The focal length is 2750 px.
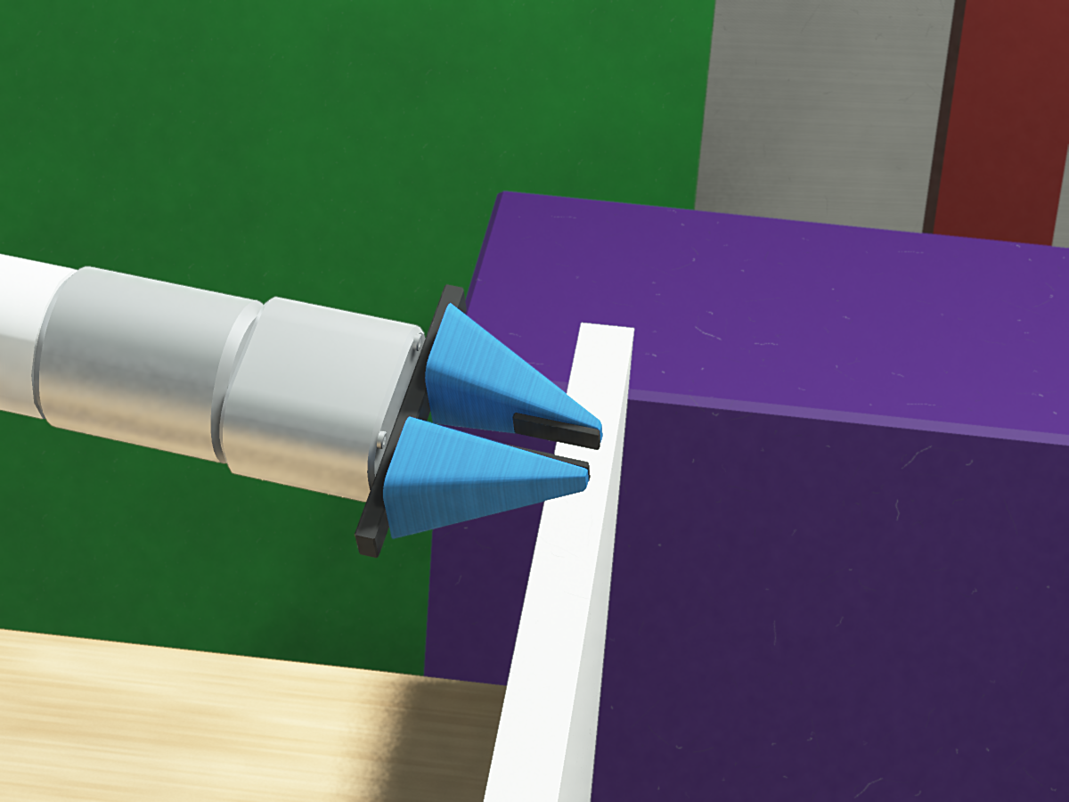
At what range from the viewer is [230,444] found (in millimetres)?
783

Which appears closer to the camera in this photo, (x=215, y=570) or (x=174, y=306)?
(x=174, y=306)

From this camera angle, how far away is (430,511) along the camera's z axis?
777 millimetres

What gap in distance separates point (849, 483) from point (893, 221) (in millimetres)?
1916

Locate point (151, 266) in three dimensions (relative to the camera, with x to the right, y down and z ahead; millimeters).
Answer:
(-259, -91, 1856)

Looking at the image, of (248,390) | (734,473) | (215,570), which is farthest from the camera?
(215,570)

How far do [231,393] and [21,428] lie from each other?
1172mm

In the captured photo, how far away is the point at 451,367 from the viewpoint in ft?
2.576

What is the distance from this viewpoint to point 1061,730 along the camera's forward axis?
1.468 m

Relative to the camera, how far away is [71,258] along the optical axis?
185.9 centimetres

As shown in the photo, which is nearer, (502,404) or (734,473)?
(502,404)

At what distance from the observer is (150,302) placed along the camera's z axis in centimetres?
79.3

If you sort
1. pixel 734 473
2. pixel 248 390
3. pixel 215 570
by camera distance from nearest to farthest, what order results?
pixel 248 390, pixel 734 473, pixel 215 570

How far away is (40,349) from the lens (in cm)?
79.2

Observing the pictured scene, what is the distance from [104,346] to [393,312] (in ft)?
3.500

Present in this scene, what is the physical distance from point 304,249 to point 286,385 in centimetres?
106.6

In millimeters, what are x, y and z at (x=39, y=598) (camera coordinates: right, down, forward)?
(-357, 142, 1980)

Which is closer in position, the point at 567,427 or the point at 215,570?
the point at 567,427

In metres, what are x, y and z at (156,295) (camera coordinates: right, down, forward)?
(-0.110, -0.031, 0.796)

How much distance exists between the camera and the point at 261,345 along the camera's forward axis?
788 mm

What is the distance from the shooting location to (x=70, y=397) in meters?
0.794

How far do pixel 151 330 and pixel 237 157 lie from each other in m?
1.041

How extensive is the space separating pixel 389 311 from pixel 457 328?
1065mm
